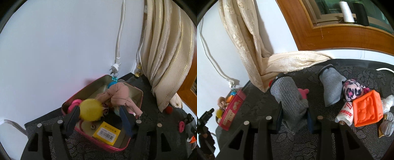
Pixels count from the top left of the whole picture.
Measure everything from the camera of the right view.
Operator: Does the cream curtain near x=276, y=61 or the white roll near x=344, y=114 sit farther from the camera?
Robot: The cream curtain
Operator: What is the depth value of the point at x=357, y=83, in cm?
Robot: 11.0 cm
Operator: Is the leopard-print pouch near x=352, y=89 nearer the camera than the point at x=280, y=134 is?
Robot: Yes
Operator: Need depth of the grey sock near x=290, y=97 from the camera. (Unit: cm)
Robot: 10.7 cm
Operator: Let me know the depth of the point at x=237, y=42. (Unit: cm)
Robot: 17.4 cm
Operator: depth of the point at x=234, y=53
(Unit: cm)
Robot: 38.8 cm
